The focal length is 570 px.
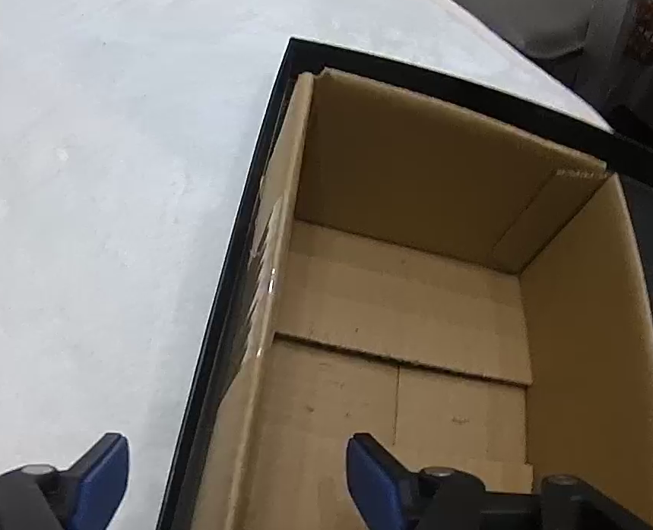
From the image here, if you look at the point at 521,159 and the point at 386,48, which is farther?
the point at 386,48

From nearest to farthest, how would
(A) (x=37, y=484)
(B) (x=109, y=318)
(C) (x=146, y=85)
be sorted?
(A) (x=37, y=484) < (B) (x=109, y=318) < (C) (x=146, y=85)

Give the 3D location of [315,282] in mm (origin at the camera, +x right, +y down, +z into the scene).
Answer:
(-6, 8, 284)

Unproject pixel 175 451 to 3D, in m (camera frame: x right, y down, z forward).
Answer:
(-0.060, 0.075, 0.214)

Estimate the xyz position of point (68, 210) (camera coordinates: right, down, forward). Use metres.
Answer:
(-0.141, -0.032, 0.289)

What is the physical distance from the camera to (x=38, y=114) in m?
0.327

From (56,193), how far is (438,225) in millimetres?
211

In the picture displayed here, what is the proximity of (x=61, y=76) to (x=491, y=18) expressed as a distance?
443 millimetres

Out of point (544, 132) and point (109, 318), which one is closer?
point (109, 318)

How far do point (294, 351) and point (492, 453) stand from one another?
0.363ft

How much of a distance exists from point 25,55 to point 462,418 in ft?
1.252

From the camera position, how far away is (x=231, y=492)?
0.128 m

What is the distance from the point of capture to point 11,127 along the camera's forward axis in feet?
1.037

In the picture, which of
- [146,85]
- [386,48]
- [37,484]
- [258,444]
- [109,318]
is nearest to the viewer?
[37,484]

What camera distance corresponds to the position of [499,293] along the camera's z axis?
0.308 meters

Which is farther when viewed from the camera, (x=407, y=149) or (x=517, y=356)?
(x=517, y=356)

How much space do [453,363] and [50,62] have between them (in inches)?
13.26

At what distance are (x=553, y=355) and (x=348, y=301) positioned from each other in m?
0.109

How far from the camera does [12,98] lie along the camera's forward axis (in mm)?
331

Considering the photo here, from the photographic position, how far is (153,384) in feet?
0.804

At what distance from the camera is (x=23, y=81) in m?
0.342

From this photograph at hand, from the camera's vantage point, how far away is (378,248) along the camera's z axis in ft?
1.001

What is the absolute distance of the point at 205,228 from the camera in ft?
0.983
